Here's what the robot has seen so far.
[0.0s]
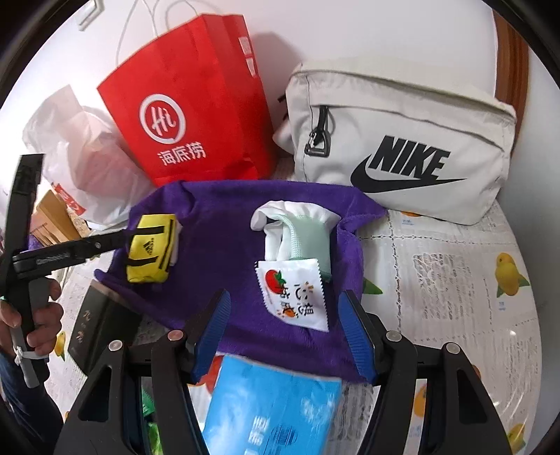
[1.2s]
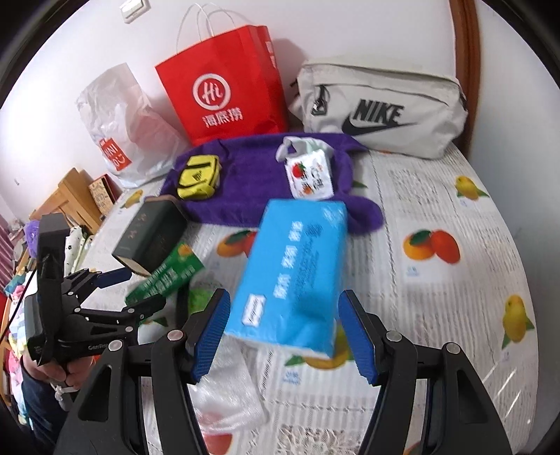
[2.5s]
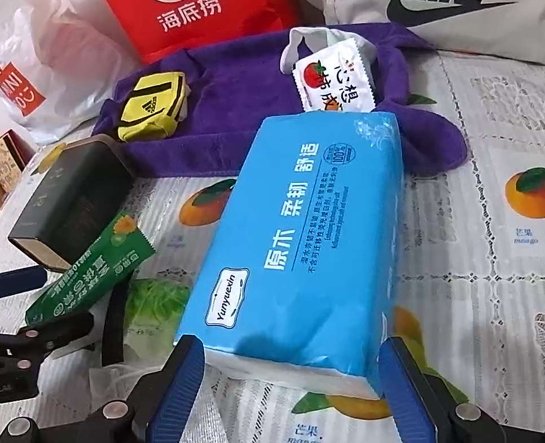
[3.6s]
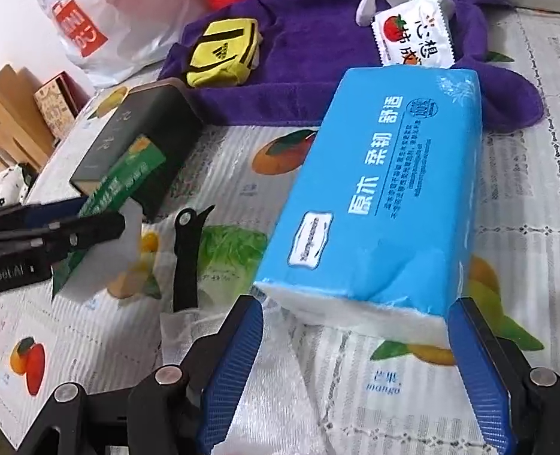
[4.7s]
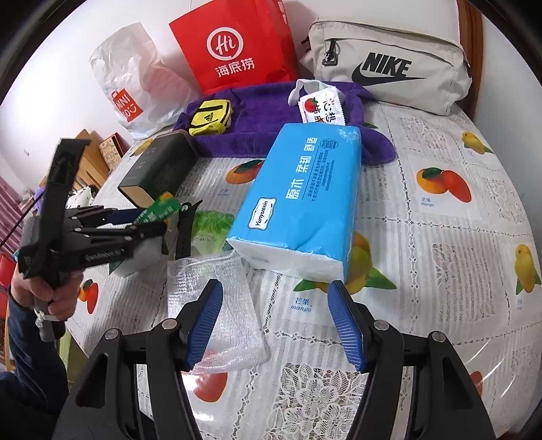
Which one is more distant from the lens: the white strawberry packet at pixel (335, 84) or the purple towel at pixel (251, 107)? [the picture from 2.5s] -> The more distant is the purple towel.
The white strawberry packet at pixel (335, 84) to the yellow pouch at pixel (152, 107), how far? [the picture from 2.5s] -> They're about 218 millimetres apart.
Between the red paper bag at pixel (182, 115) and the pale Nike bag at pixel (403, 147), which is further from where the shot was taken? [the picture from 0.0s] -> The red paper bag is the more distant one.
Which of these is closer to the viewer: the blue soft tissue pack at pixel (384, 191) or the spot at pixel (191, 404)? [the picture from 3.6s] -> It's the spot at pixel (191, 404).
